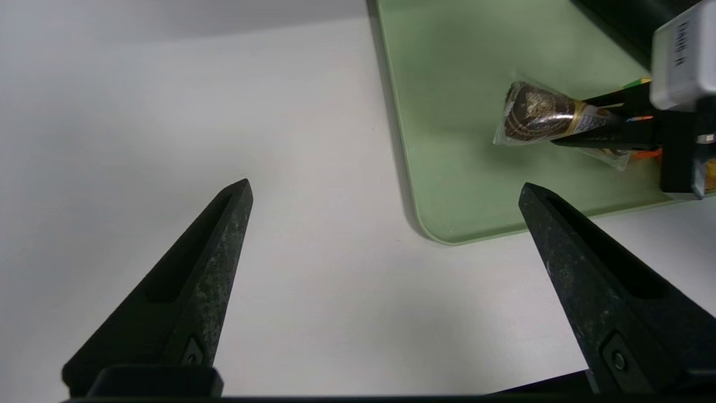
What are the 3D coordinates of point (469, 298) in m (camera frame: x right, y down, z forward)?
(0.103, 0.087, 0.331)

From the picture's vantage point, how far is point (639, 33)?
1.120ft

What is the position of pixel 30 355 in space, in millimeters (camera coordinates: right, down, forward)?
(-264, 123, 289)

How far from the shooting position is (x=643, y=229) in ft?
1.161

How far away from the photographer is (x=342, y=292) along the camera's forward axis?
32.0 centimetres

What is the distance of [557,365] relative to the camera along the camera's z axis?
13.21 inches

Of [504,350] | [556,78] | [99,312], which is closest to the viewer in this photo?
[99,312]

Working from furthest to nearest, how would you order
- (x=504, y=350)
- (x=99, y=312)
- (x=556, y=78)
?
(x=556, y=78)
(x=504, y=350)
(x=99, y=312)

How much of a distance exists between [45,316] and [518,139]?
15.52 inches

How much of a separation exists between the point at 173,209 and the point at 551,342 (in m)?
0.364

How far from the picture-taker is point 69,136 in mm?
304

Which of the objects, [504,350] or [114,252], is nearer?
[114,252]

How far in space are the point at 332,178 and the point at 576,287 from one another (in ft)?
0.824

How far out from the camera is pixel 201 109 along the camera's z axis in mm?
317

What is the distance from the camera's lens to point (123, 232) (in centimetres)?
30.3

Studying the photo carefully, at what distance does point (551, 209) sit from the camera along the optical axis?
10.5cm

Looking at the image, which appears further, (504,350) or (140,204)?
(504,350)

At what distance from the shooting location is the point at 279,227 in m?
0.318

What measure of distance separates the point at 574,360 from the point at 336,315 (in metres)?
0.230

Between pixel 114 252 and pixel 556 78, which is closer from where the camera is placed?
pixel 114 252

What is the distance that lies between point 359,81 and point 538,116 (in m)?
0.163

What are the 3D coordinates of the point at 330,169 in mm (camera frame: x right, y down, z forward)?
(-24, -31, 326)

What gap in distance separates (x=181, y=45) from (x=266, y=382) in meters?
0.304
